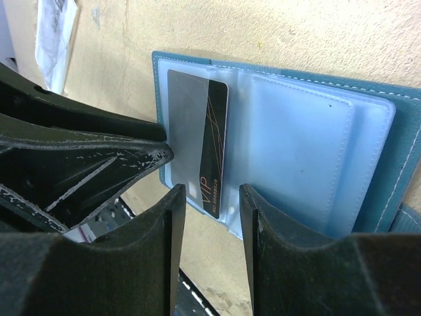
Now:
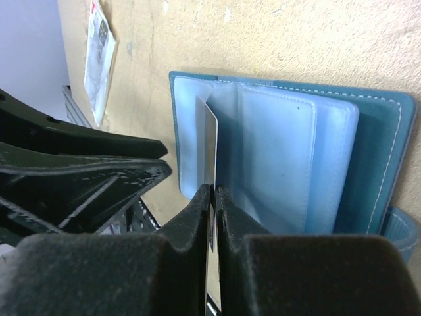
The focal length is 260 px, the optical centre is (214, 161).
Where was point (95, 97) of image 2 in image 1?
[51, 72]
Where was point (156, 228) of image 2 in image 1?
[132, 217]
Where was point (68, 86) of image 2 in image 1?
[13, 59]
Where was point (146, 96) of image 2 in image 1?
[118, 72]
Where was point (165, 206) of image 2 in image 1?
[143, 193]
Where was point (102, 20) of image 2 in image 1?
out of view
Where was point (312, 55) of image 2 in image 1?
[331, 30]
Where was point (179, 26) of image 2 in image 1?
out of view
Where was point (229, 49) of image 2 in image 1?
[227, 20]
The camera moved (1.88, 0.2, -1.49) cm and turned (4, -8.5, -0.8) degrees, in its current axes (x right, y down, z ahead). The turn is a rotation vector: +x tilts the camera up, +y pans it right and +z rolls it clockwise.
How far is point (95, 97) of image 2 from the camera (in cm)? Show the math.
Same point in image 1: (51, 72)
Lens distortion: small
With the camera's turn undone = (51, 72) rotated by (-4, 8.5, 0.8) degrees = (104, 96)
Disparity in x = 104 - 95 = 9 px, too small to triangulate
Estimated depth ≈ 38.3 cm
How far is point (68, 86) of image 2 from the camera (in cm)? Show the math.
Same point in image 1: (13, 59)
Lens distortion: small
With the camera's turn undone = (13, 59) rotated by (-4, 8.5, 0.8) degrees = (73, 86)
Disparity in x = 73 - 68 = 5 px, too small to triangulate
Estimated depth ≈ 59.2 cm
